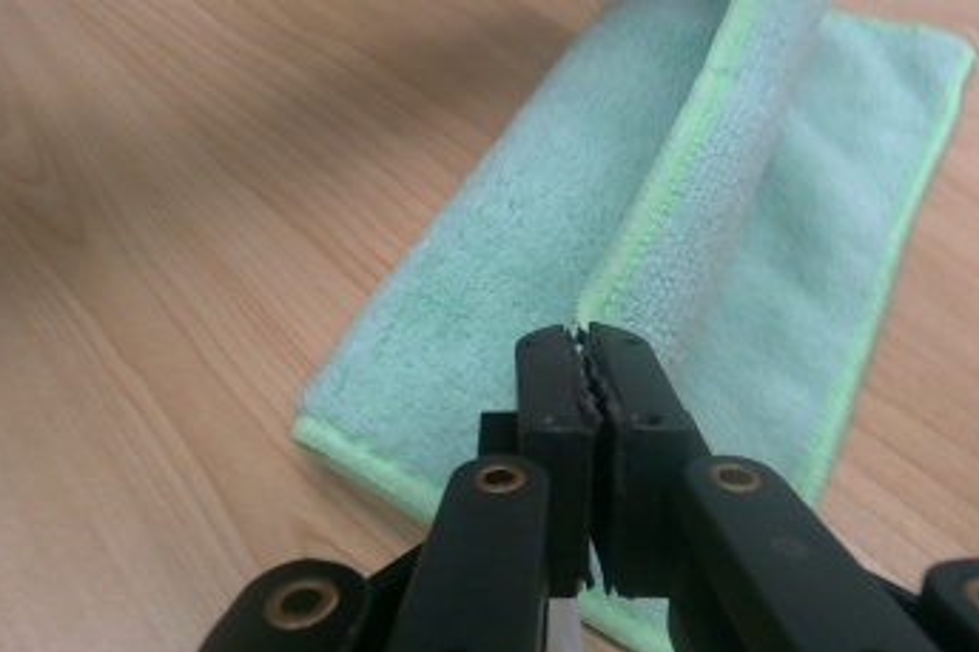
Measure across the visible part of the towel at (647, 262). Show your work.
Physical size: about 13.5 cm
Edge pixels: (456, 194), (871, 343)
Size in pixels = sqrt((871 - 456)^2 + (343 - 194)^2) = 441 px
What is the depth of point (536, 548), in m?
0.06
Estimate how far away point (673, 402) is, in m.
0.08
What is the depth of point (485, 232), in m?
0.20
